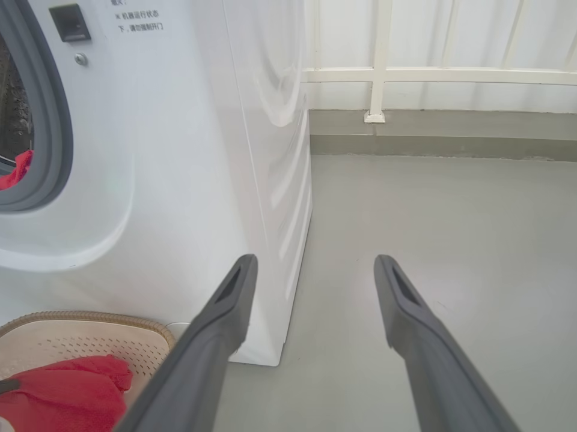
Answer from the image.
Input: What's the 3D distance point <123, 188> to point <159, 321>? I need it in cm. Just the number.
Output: 19.7
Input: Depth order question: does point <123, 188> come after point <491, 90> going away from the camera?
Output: No.
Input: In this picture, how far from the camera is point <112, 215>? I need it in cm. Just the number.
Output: 29.3
